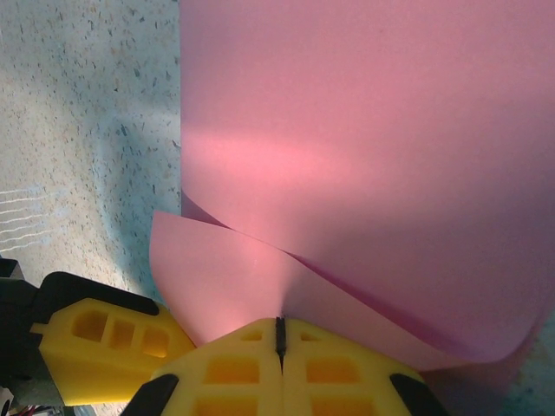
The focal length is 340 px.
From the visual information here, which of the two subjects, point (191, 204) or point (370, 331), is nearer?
point (370, 331)

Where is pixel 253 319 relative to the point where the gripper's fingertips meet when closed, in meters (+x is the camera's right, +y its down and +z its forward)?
(-0.009, -0.002, 0.009)

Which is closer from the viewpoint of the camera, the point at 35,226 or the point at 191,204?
the point at 191,204

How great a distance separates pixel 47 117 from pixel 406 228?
22.7cm

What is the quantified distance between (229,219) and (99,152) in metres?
0.097

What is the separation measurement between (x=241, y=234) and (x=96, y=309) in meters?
0.059

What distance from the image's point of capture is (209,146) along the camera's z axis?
0.101m

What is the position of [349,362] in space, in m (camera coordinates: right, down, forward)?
(0.014, 0.031, 0.069)

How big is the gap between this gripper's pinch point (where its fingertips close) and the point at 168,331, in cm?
5.3

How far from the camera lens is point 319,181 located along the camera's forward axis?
3.01 inches

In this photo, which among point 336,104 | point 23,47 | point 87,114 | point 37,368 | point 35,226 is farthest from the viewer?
point 35,226

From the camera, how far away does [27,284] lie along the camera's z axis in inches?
4.17

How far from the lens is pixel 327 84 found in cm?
7.0

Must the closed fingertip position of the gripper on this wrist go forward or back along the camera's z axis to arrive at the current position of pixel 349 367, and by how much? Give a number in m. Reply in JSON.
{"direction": "back", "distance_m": 0.024}

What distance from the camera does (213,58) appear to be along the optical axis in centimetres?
9.2

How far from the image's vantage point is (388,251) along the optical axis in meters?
0.068

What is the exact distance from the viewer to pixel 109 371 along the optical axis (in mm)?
110

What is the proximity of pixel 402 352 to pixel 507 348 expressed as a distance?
0.064ft

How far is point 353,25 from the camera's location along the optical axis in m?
0.063

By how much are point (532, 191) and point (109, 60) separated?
0.146 m

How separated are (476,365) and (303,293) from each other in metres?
0.039

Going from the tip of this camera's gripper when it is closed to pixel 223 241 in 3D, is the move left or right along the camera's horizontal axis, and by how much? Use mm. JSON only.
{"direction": "left", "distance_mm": 19}

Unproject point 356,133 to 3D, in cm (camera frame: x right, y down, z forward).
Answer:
(1.6, -1.6, 6.8)

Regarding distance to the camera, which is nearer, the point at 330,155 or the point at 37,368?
the point at 330,155

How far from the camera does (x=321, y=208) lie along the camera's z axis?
3.05 inches

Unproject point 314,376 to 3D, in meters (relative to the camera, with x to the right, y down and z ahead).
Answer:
(0.007, 0.034, 0.070)

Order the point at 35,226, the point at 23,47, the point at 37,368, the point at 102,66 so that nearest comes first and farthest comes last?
the point at 37,368 → the point at 102,66 → the point at 23,47 → the point at 35,226
